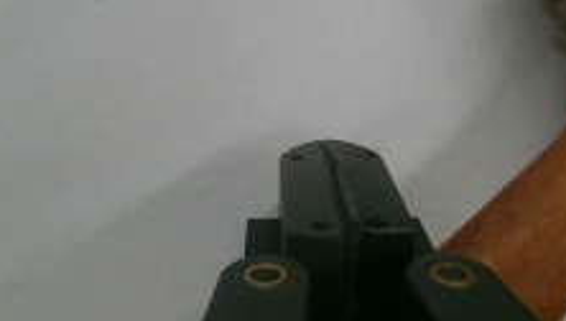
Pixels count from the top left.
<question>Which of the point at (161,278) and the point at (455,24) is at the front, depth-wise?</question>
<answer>The point at (161,278) is closest.</answer>
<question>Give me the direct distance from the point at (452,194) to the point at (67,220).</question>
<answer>~3.3 inches</answer>
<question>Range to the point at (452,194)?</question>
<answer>It's 4.9 inches away.</answer>
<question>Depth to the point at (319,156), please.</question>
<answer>It's roughly 4.4 inches from the lens.</answer>
